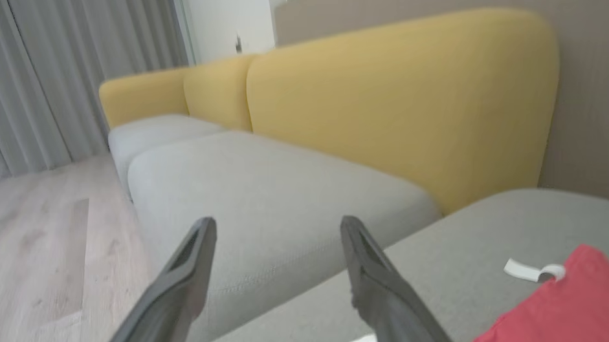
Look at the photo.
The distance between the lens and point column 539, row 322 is 28.6 centimeters.
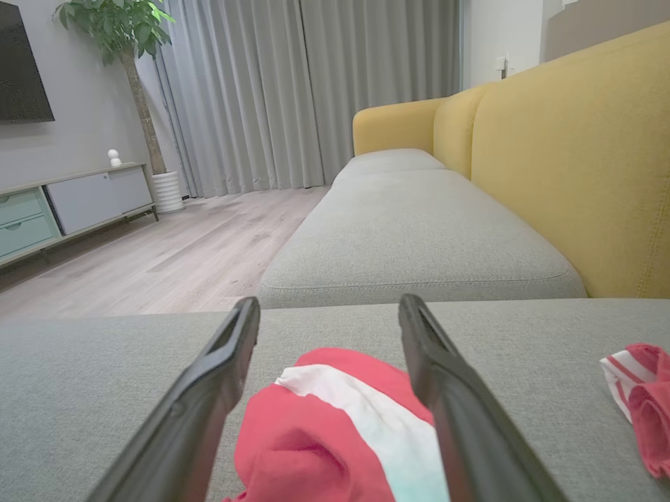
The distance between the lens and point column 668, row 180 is 42.8 centimeters.
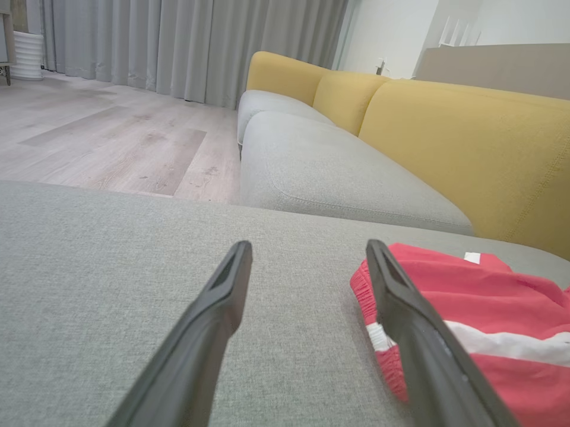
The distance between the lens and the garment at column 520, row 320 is 20.1 centimeters.
